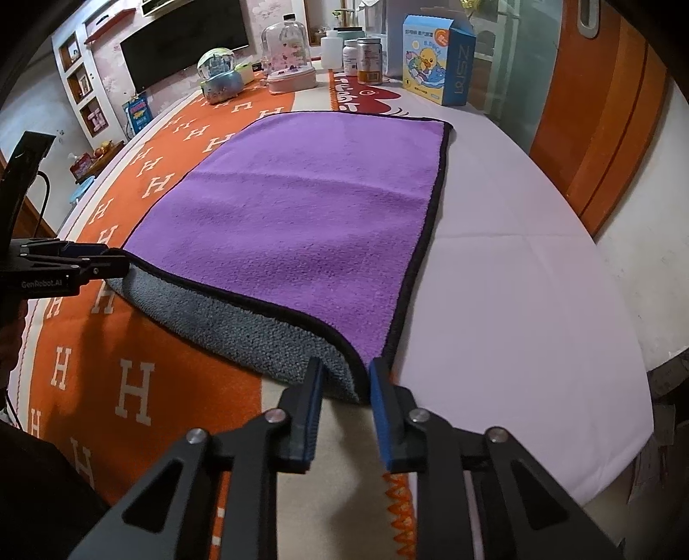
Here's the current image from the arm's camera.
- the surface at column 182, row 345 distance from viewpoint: 0.154 m
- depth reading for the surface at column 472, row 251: 0.180 m
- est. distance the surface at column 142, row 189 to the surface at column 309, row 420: 0.399 m
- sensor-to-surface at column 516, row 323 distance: 0.149 m
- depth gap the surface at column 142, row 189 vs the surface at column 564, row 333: 0.135 m
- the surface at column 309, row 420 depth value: 0.078 m
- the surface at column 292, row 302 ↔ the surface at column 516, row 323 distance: 0.148 m
